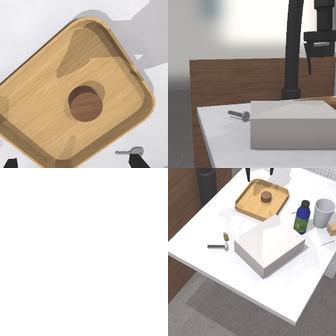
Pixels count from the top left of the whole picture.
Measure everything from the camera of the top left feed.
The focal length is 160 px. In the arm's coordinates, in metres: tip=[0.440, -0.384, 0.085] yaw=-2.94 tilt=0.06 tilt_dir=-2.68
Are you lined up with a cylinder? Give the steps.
Cylinder: at (85, 103)
Going straight down, the gripper lands at: (62, 96)
Offset right in the picture ≈ 0.029 m
Offset up in the picture ≈ -0.001 m
Picture right, in the arm's axes = (cos(yaw), sin(yaw)) = (cos(-2.94), sin(-2.94)) = (-0.980, -0.200)
Picture up, in the arm's axes = (-sin(yaw), cos(yaw)) = (0.200, -0.980)
Move = offset right × picture right + offset up × picture up = 0.029 × (-0.980, -0.200) + (-0.001) × (0.200, -0.980) = (-0.029, -0.005) m
New position = tip + move = (0.440, -0.384) + (-0.029, -0.005) = (0.411, -0.389) m
Length of the move = √((-0.029)² + (-0.005)²) = 0.029 m
Lined up (within 0.02 m)? 0.029 ≥ 0.02, so no
